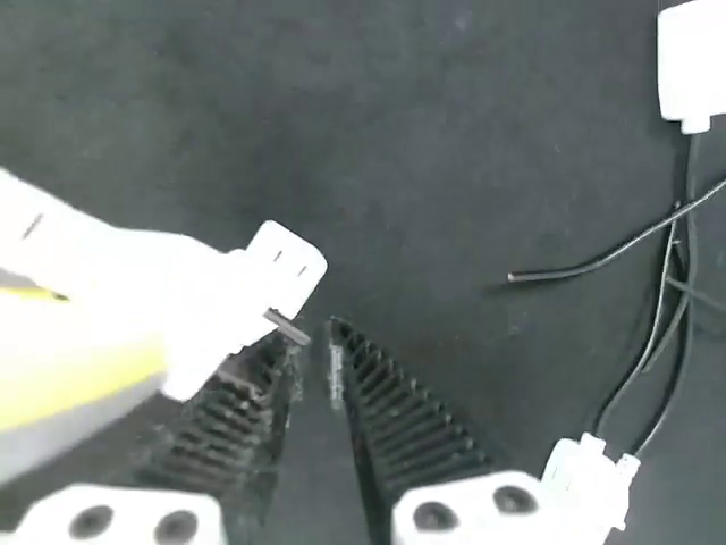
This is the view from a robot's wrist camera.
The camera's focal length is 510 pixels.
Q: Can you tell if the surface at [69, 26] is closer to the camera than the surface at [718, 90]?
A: yes
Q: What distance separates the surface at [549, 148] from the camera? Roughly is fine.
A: Roughly 24 centimeters.
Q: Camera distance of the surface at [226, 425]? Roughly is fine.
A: Estimated at 9 centimeters.
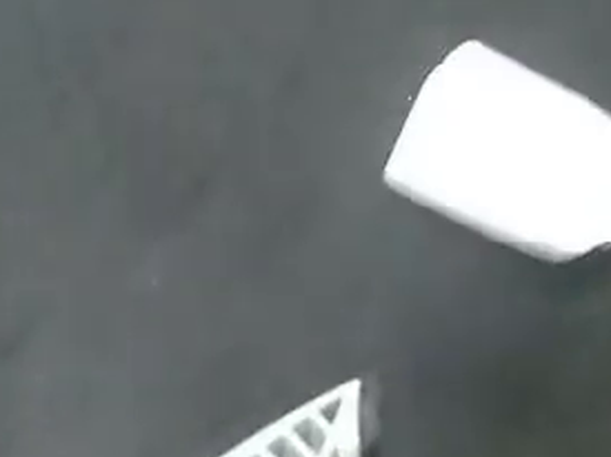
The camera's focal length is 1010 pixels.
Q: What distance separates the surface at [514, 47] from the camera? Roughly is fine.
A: Roughly 24 centimeters.
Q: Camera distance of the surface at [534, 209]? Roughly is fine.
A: Estimated at 22 centimeters.
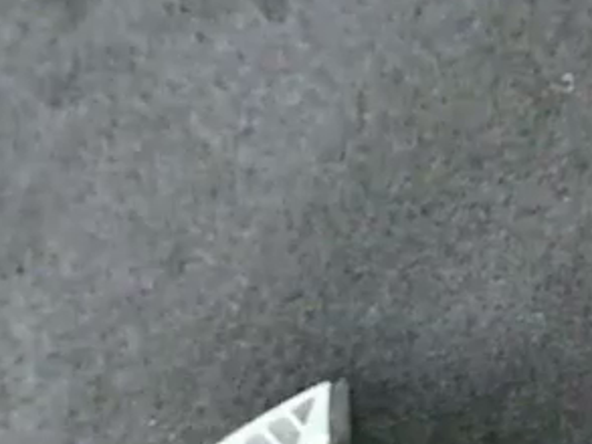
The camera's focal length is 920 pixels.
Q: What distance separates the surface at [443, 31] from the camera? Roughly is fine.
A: Roughly 11 centimeters.
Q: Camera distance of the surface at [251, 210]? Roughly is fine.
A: Estimated at 11 centimeters.
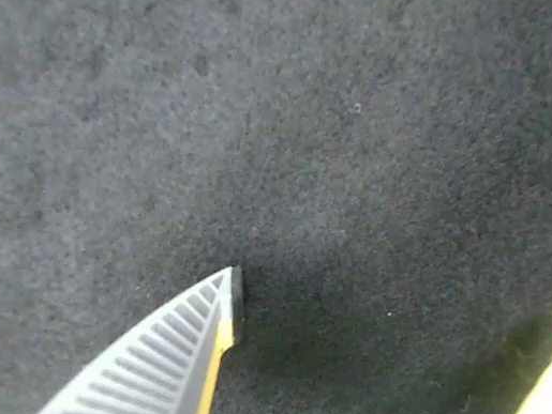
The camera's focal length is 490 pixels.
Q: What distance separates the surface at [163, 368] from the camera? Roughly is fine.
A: Roughly 9 centimeters.
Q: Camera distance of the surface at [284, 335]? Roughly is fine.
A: Estimated at 12 centimeters.
